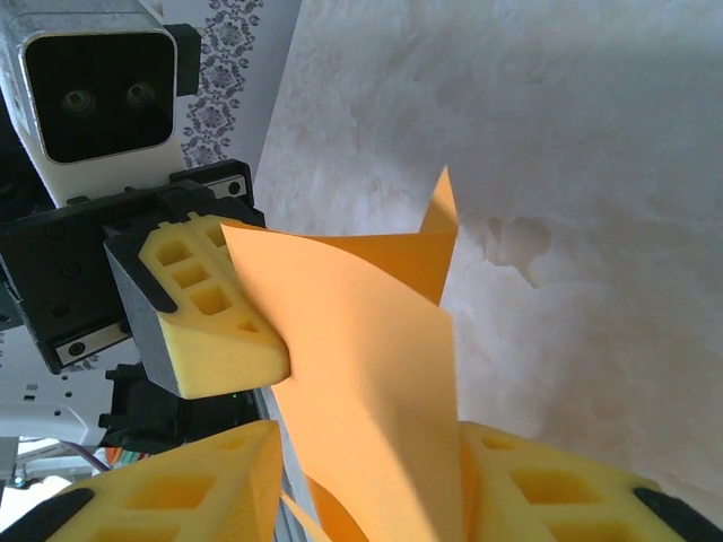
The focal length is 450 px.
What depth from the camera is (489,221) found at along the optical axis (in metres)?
0.219

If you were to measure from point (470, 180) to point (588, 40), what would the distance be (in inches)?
3.14

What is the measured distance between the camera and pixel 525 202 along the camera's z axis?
200 mm

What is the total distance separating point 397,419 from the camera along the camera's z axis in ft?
0.299

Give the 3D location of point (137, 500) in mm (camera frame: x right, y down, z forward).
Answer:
(-33, 33, 64)

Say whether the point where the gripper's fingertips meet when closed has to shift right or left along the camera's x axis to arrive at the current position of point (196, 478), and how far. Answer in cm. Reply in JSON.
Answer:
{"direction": "left", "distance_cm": 2.7}

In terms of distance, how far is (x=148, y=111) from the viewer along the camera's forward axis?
150 mm

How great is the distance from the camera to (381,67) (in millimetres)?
347

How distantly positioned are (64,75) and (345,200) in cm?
25.5

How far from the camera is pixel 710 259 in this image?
0.439 ft

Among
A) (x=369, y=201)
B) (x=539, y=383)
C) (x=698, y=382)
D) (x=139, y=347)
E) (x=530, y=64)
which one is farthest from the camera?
(x=369, y=201)

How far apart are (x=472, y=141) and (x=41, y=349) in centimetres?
21.8

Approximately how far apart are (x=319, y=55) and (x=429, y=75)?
0.244 m

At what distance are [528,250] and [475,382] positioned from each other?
0.067m

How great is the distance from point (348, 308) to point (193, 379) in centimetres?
7.2

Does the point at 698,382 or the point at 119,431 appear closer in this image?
the point at 698,382

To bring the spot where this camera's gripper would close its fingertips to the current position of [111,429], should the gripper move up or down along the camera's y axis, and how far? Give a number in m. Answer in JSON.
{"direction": "down", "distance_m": 0.112}

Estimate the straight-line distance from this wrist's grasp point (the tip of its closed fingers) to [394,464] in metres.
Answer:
0.011

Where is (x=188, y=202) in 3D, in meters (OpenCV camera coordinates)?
(-0.065, -0.027, 0.165)

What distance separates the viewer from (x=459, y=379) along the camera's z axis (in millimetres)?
222

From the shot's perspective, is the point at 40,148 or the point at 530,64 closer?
the point at 40,148

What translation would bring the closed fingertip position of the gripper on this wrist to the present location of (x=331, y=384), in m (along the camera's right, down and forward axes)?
(-0.008, -0.007, 0.021)

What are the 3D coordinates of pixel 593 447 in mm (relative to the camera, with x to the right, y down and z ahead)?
(83, 61, 157)

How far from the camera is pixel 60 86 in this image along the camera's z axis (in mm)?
126

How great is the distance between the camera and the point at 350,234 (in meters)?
0.352

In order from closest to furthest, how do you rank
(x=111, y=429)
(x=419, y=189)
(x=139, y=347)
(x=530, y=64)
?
(x=139, y=347)
(x=530, y=64)
(x=419, y=189)
(x=111, y=429)

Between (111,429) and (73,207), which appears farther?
(111,429)
